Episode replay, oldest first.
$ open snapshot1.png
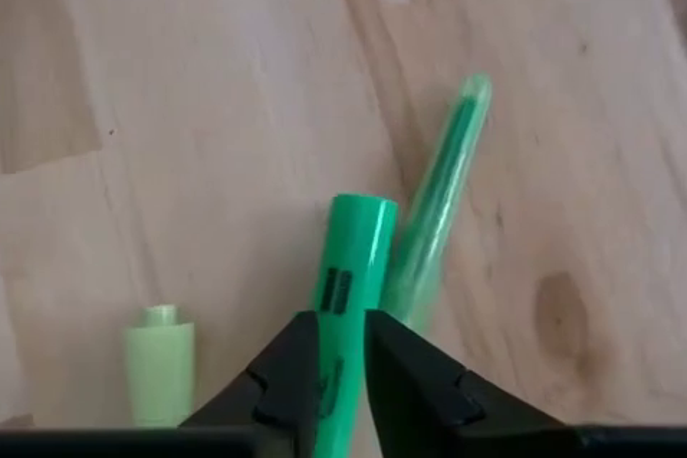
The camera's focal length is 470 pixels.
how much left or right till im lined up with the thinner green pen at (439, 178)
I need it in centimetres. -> 2.8 cm right
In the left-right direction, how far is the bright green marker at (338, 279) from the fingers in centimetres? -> 0.1 cm left
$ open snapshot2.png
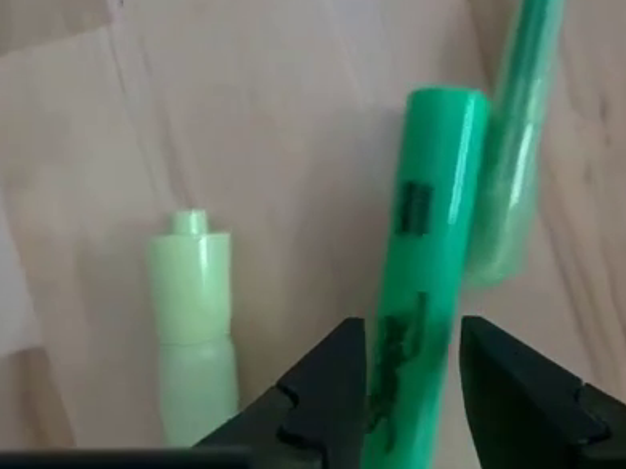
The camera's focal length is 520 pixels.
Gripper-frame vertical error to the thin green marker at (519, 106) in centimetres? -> 4.5 cm up
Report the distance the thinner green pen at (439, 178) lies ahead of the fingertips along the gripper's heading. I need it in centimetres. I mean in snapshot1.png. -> 3.4 cm
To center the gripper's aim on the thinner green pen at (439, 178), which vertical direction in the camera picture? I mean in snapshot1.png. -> Up
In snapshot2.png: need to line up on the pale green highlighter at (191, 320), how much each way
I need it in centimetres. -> 4.7 cm left and 0.4 cm up
